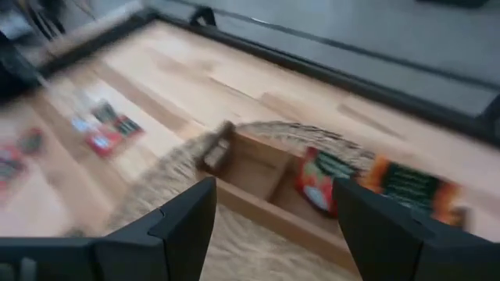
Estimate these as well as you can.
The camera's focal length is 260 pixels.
| camera depth of the wooden tray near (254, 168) (inches) | 13.0 |
| L/R offset from the jaws to the wooden tray (inches) | left 0.3 |
